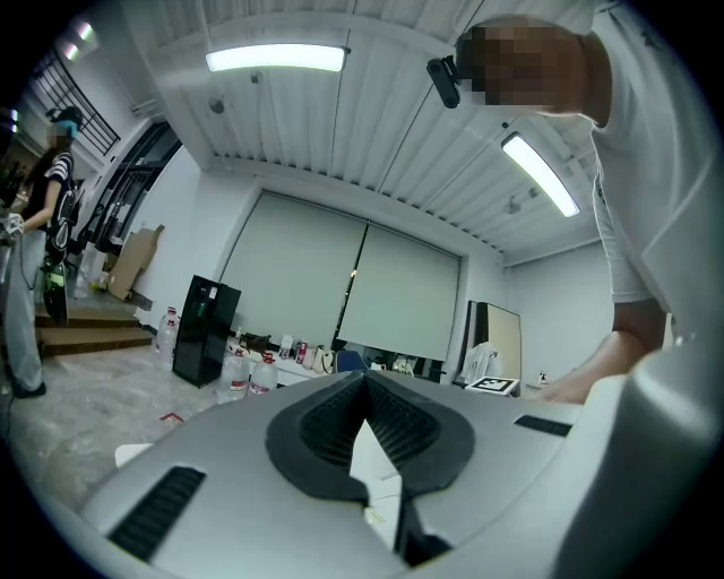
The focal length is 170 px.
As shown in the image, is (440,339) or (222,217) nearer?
(222,217)

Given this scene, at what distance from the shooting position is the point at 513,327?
7.665 ft

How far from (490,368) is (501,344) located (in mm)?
853

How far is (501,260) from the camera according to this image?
9.514 ft

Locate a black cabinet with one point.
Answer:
(201, 329)

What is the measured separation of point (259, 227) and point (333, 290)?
4.913ft

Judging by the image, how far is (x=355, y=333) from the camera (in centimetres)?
241.0

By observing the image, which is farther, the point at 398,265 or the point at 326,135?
the point at 398,265

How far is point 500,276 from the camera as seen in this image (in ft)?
9.442

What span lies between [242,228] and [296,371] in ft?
7.317

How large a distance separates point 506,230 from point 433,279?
4.957 ft

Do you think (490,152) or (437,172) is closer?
(490,152)

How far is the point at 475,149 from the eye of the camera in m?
1.301

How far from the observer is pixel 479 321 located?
239.2cm

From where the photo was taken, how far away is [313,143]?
5.708 feet

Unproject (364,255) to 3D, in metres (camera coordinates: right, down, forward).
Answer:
(0.016, -0.516, 2.600)

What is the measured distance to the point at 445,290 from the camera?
2.845m

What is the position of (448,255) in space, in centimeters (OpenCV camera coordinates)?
(157.1, -62.1, 295.3)
